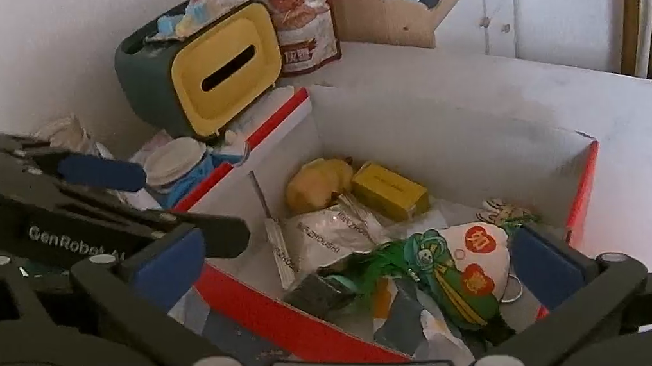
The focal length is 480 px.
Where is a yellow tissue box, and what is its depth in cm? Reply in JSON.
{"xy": [383, 190], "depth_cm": 44.1}
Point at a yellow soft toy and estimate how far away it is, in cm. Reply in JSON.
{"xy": [312, 190], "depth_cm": 44.1}
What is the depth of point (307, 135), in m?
0.481
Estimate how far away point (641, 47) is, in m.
1.017
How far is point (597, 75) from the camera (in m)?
0.580
